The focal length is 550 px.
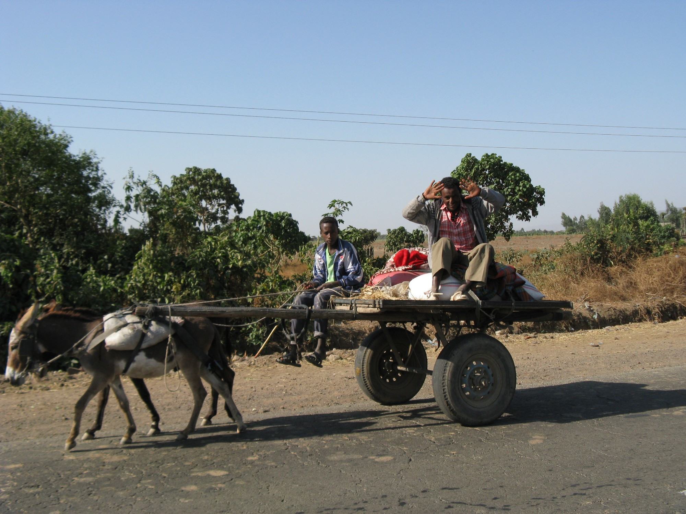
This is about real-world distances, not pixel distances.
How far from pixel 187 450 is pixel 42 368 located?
63.7 inches

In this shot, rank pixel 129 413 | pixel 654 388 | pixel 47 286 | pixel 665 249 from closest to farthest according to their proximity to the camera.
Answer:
pixel 129 413
pixel 654 388
pixel 47 286
pixel 665 249

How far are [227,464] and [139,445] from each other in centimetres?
110

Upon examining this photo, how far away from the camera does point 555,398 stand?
709 cm

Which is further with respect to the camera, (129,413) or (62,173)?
(62,173)

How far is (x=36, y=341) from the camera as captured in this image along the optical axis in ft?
17.4

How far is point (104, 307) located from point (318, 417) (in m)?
5.51

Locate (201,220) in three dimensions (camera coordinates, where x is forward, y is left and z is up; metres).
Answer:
(12.40, 3.16, 0.81)

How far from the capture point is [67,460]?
16.2 ft

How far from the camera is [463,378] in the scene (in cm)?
585

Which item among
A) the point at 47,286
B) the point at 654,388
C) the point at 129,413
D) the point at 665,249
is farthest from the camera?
the point at 665,249

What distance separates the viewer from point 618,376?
8406 mm

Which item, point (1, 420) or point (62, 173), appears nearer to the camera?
point (1, 420)

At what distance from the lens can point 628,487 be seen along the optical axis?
424cm

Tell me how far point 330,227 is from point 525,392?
3516 millimetres

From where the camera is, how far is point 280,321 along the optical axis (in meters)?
5.83

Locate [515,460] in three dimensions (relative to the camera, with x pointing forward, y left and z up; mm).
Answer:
(4875, -1515, -1790)

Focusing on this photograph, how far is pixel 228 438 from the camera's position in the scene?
5.59 meters

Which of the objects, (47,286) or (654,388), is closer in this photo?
(654,388)

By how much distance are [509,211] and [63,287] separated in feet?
49.6

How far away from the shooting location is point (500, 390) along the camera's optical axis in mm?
6016

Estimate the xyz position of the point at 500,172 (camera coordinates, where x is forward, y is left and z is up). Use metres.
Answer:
(19.34, -5.52, 2.95)

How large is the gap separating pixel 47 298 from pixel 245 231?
3786 millimetres
